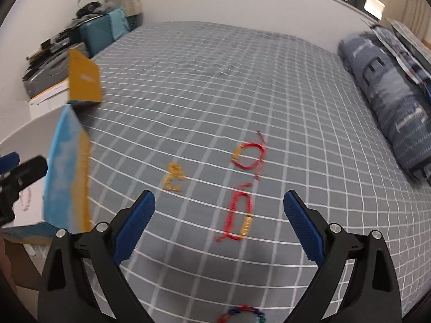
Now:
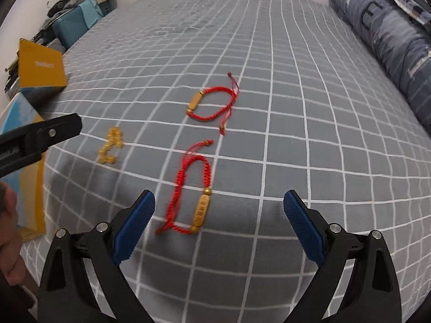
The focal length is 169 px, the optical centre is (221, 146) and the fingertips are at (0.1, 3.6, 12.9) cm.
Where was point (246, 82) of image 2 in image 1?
[271, 140]
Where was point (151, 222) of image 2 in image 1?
[213, 233]
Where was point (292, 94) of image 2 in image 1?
[302, 151]
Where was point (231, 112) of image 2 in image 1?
[262, 164]
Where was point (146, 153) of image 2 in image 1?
[206, 188]
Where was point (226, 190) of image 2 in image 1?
[261, 215]
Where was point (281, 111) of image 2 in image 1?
[294, 166]
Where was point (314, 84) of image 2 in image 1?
[317, 143]
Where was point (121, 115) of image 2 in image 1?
[176, 152]
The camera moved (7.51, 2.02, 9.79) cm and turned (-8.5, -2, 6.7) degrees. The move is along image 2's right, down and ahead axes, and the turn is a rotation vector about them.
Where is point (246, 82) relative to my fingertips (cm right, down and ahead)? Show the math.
In image 1: (271, 140)
Lens distortion: small
With the camera's turn undone = (271, 140) rotated by (8.5, 2, -6.7) degrees = (276, 108)
Shift in x = 276 - 246 = 30 px
Pixels from centre = 276 - 221 = 55 px
Depth = (focal length × move right - pixels from centre × move ahead) / shift = (169 × 7.51 - 55 × 9.79) / 30 = (1269.19 - 538.45) / 30 = 730.74 / 30 = 24.4 cm
Right of the camera ≈ 3.9 cm
Down from the camera ≈ -9.9 cm
From the fingertips = (right, down, depth) - fingertips = (3.9, -9.9, 24.4) - (0.1, 3.6, 12.9) = (3.8, -13.5, 11.5) cm
Between the fingers? no
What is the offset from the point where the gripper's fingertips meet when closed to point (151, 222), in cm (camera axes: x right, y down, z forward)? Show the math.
In image 1: (213, 233)
Lens distortion: too large to triangulate
Depth ≈ 13.9 cm
Right of the camera ≈ -6.7 cm
Down from the camera ≈ 7.2 cm
From the fingertips = (right, down, depth) - fingertips = (-6.7, 7.2, 13.9) - (0.1, 3.6, 12.9) = (-6.8, 3.6, 1.0) cm
Between the fingers? no
